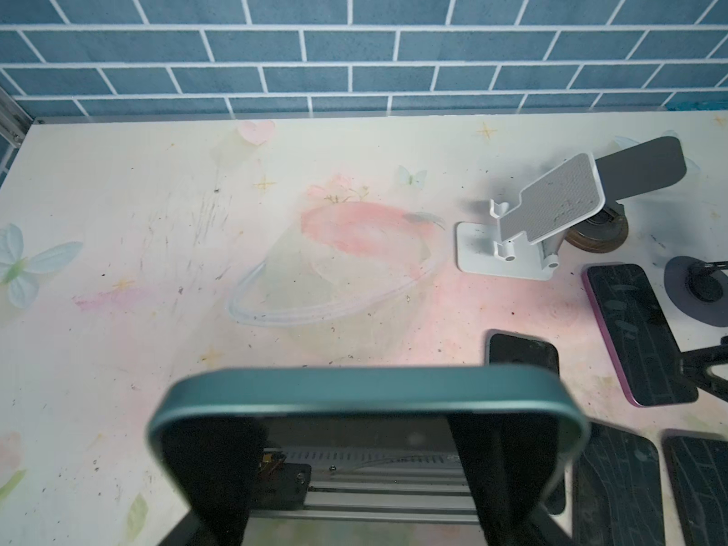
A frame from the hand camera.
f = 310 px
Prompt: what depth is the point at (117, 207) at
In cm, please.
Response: 39.5 centimetres

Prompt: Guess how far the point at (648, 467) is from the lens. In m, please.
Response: 0.267 metres

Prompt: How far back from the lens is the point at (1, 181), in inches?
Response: 18.2 inches

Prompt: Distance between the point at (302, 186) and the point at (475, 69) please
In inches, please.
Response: 12.1 inches

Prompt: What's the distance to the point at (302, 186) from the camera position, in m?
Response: 0.420 metres

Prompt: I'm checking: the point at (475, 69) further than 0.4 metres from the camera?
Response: yes

